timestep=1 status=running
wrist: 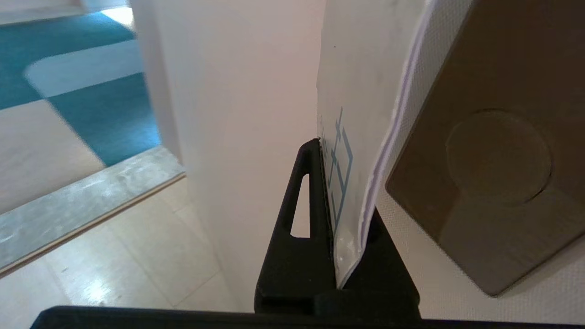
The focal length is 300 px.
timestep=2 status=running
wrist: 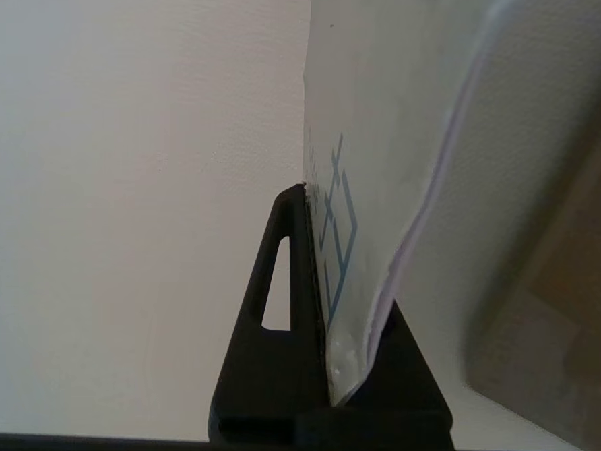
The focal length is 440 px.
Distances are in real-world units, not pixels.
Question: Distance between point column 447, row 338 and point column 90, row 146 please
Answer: ~7.5 in

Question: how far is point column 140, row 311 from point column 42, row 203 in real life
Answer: ~3.8 in

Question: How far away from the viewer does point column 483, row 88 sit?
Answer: ~4.7 in

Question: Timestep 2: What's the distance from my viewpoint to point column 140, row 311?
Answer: ~10.2 in

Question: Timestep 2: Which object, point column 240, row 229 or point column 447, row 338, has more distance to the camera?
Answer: Point column 240, row 229

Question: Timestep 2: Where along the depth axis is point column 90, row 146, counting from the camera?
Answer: ~8.6 in

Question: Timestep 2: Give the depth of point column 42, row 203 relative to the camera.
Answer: ~10.7 in

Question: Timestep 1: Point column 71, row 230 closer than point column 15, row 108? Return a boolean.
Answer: True

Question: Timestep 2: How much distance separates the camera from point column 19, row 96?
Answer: ~9.3 in

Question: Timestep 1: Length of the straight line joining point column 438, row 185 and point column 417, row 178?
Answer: ~0.5 in

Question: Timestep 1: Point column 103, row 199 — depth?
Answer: ~44.1 in

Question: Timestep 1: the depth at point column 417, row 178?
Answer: ~5.6 in

